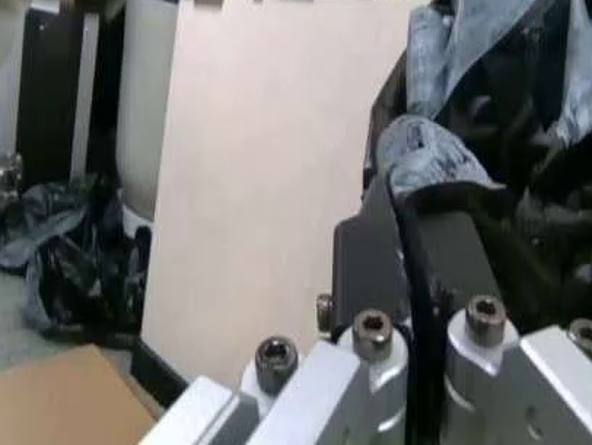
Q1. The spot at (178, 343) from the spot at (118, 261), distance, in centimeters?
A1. 32.4cm

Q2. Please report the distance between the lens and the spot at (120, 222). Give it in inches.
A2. 47.0in

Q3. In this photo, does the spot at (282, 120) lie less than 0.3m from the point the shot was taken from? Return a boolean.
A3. false

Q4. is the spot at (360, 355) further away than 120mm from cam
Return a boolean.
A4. false

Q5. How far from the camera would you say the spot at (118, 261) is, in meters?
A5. 1.049m

